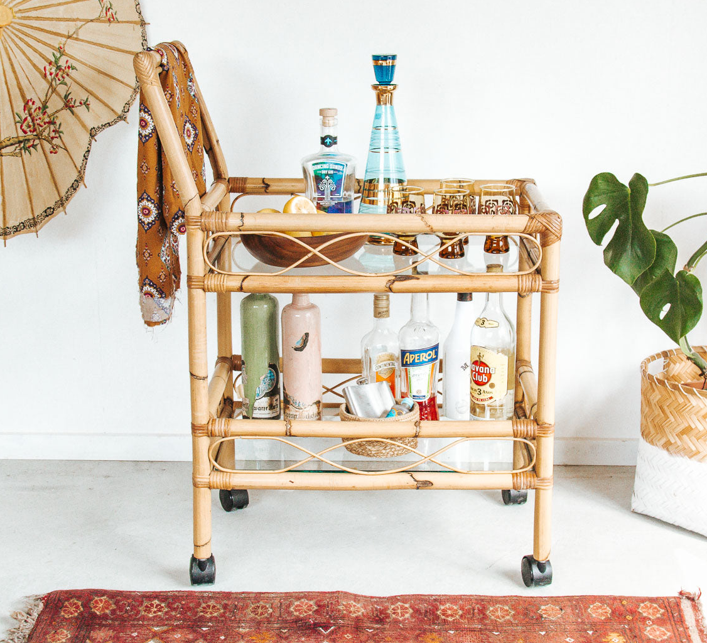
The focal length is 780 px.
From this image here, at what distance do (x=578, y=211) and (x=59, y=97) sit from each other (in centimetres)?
123

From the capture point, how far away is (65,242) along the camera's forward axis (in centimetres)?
191

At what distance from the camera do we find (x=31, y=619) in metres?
1.35

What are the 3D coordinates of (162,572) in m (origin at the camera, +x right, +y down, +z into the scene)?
(-0.37, 0.49, 1.51)

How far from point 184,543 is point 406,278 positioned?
749 mm

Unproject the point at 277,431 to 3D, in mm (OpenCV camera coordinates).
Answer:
(-137, 198, 1407)

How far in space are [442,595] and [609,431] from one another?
775 mm

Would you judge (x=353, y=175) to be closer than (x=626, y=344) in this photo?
Yes

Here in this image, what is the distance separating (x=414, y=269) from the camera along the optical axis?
141 centimetres

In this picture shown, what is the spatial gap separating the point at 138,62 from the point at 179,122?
17 cm

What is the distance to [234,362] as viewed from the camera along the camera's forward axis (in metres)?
1.75

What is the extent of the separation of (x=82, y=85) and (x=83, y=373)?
2.33 feet

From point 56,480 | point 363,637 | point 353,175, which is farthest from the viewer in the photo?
point 56,480

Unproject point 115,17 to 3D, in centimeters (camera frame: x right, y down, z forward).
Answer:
(-53, -68, 174)

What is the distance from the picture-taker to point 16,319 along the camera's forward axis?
6.45 ft

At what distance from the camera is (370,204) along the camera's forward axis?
1.56 metres

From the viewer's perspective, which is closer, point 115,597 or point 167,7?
point 115,597

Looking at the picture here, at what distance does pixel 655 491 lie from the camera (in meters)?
1.67

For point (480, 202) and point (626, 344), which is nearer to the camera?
point (480, 202)

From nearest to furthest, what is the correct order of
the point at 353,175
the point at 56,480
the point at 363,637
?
the point at 363,637 < the point at 353,175 < the point at 56,480

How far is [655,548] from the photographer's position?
159 centimetres

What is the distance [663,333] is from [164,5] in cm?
141

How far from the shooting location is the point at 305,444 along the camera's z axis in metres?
1.50
